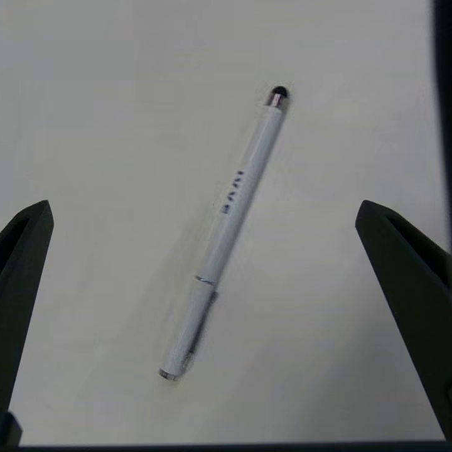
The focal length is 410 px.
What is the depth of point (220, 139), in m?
0.195
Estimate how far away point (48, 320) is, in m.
0.219
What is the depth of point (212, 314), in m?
0.186
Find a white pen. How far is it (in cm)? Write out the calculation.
Position in the image: (236, 203)
Edges: (169, 379), (280, 86)
Apparent size = √((280 - 169)² + (379 - 86)²) = 313 px
True size ≈ 14.5 cm
Depth = focal length · true size / apparent size = 410 · 14.5 / 313 = 19.0 cm
